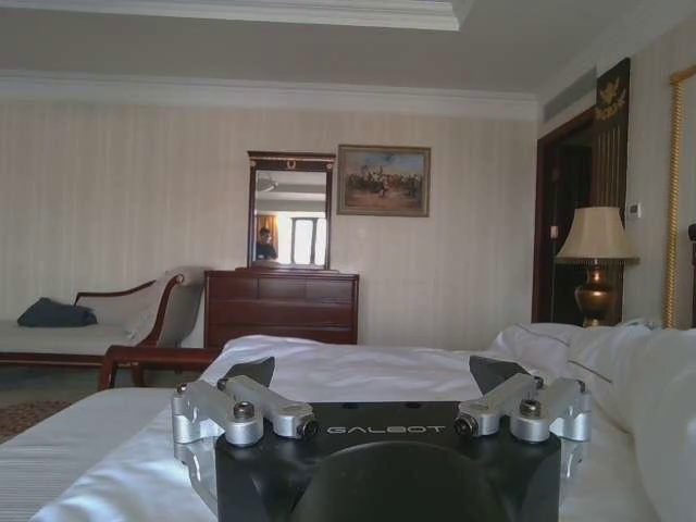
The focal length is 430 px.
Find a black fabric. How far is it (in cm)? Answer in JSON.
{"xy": [45, 314], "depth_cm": 326.9}
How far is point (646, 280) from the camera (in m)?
2.387
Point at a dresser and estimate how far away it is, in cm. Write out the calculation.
Location: (284, 303)
Endpoints: (206, 307), (357, 307)
Span in pixels = 357 - 206 = 151 px
Real span ≈ 113.6 cm
Depth = focal length * real span / span in pixels = 430 * 113.6 / 151 = 323.5 cm
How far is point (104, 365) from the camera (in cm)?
169.5
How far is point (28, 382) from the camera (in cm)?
311.6
